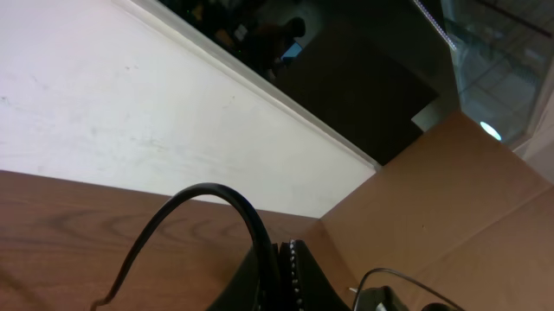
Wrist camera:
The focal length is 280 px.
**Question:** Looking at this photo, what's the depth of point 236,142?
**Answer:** It's 69.3 cm away.

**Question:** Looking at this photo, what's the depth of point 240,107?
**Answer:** It's 61.4 cm away.

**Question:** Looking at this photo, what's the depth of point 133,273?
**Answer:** It's 51.9 cm away.

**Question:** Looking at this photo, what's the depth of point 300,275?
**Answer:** It's 6.9 cm away.

